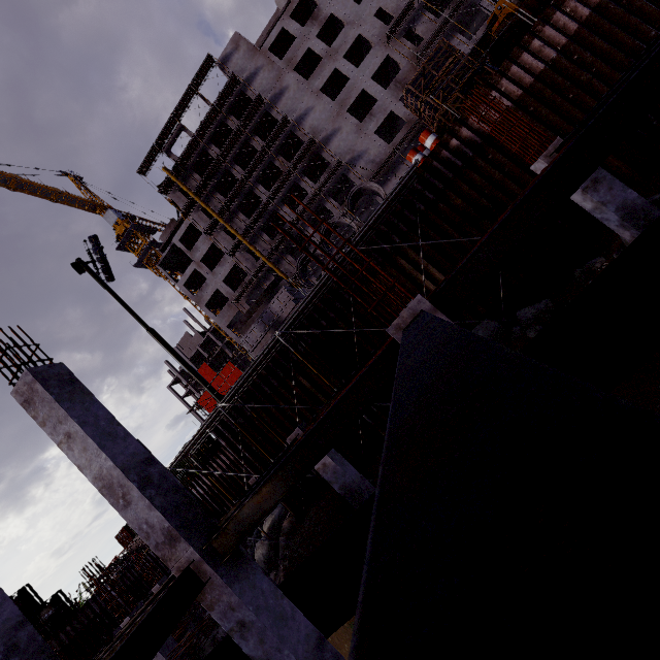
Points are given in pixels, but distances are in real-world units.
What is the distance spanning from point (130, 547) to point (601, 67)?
203ft

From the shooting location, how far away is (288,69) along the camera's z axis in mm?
37250

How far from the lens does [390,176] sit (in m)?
35.7

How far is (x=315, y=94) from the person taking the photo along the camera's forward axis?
36781 mm

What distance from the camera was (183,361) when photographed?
1661 cm

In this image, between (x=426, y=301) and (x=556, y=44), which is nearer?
(x=426, y=301)

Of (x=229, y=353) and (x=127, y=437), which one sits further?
(x=229, y=353)

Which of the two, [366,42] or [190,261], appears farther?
[190,261]

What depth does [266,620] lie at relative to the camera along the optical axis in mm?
4895

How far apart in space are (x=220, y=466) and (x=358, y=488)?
18.9 m

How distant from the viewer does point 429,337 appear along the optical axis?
4.84 feet

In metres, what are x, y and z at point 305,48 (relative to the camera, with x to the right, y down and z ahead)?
(-2.69, -31.19, 36.62)

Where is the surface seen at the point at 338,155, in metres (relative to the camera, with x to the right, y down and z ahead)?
(0.98, -19.45, 36.72)

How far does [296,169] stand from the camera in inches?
1484

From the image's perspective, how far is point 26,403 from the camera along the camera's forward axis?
5543mm

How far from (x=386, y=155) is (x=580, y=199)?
104 ft

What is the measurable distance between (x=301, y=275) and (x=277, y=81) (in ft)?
114

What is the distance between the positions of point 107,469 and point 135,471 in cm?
41

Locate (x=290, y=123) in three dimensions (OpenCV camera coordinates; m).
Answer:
(-4.50, -23.46, 37.44)

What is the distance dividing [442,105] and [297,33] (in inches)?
1388

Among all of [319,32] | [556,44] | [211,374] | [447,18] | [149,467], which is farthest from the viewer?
[211,374]

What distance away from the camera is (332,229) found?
166 inches

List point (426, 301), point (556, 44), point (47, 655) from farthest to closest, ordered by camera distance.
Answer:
point (556, 44) → point (47, 655) → point (426, 301)
